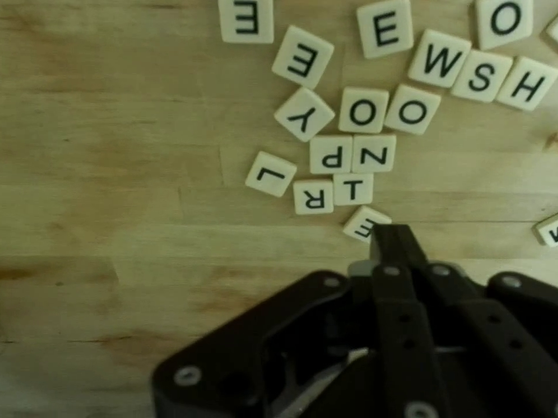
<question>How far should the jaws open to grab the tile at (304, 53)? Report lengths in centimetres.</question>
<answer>1.9</answer>
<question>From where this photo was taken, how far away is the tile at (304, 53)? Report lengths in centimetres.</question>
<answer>15.9</answer>
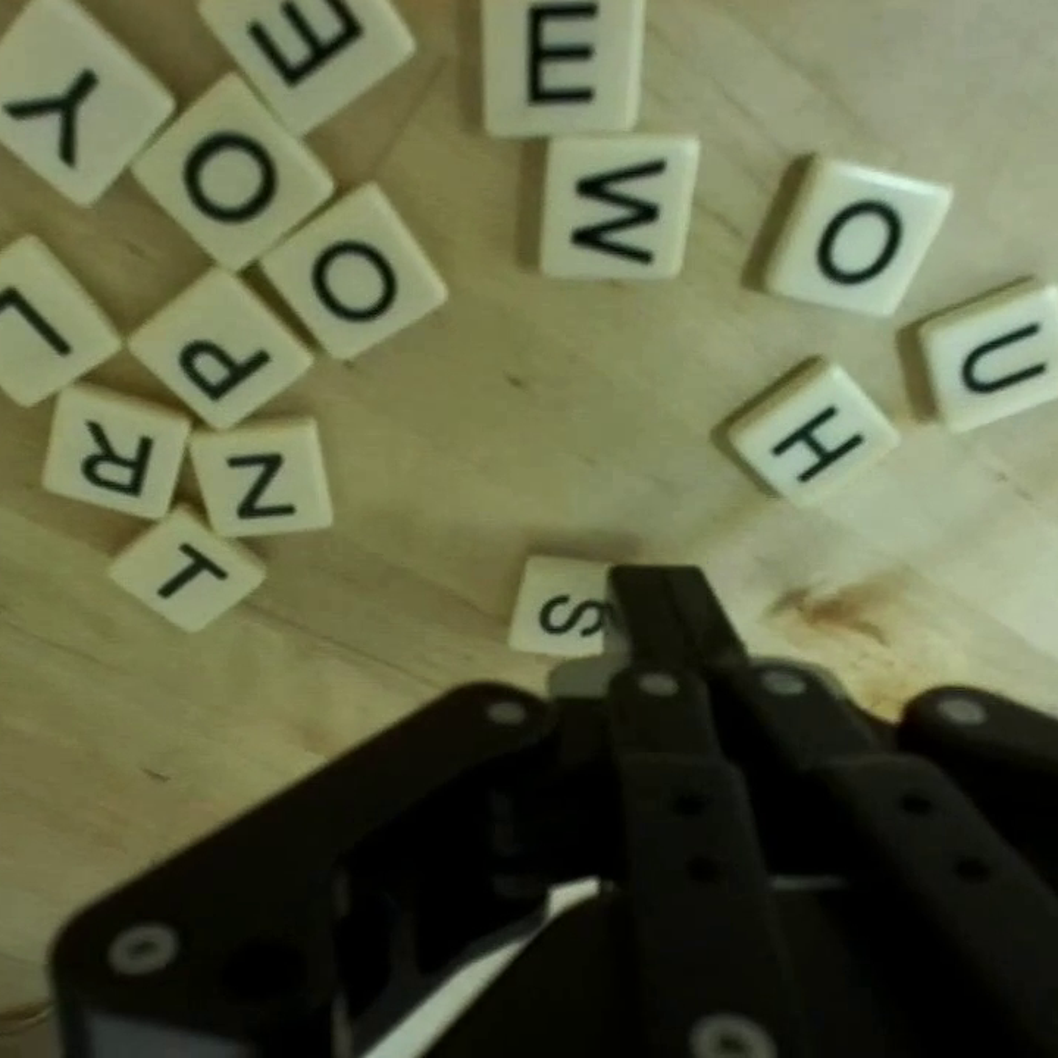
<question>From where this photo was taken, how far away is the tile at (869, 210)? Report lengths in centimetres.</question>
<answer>13.8</answer>
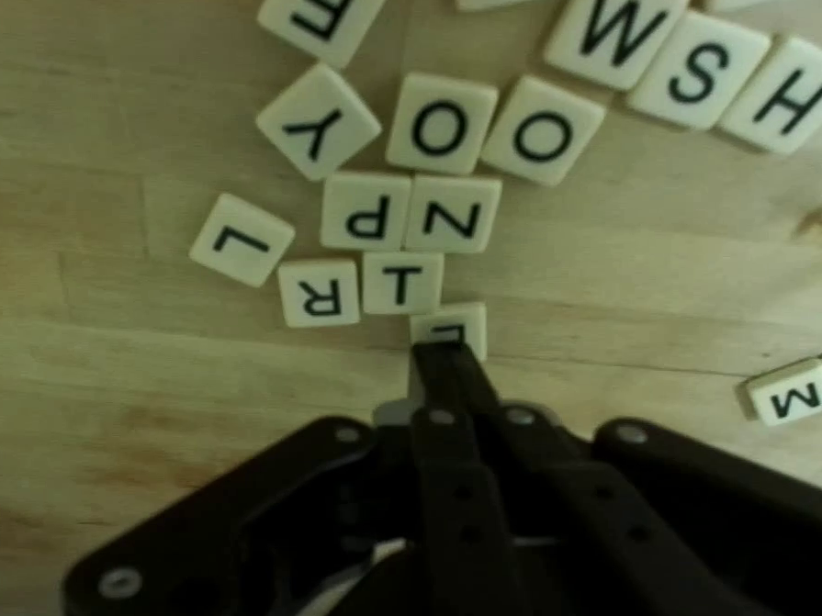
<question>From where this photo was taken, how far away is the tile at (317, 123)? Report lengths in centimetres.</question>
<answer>13.3</answer>
